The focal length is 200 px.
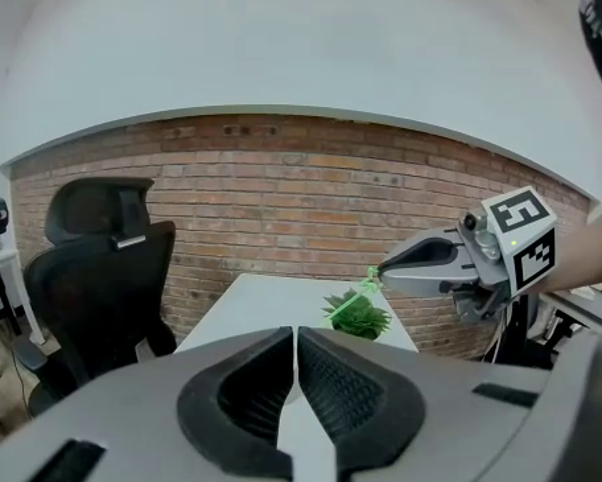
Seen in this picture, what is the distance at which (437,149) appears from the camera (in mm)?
783

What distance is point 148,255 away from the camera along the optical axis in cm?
55.2

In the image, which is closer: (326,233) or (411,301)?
(326,233)

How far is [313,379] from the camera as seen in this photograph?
0.095 m

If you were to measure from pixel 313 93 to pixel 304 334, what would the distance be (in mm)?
761

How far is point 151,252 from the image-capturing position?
1.839 feet

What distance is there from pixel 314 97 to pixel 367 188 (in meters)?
0.427

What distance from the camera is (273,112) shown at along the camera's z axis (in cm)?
67.9

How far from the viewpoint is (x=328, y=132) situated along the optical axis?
76.1 centimetres

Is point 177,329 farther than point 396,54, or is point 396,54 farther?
point 177,329

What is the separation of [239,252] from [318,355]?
2.733ft

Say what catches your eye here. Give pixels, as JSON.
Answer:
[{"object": "stick", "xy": [371, 280]}]

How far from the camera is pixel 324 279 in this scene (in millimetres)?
912

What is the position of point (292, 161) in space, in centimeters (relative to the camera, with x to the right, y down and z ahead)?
(-3.4, -32.9, 78.8)

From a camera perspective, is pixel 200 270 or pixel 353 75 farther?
pixel 200 270

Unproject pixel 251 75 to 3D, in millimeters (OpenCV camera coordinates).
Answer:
(-176, -600, 577)

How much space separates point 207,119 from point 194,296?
851 millimetres

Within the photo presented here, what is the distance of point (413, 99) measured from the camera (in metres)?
0.606
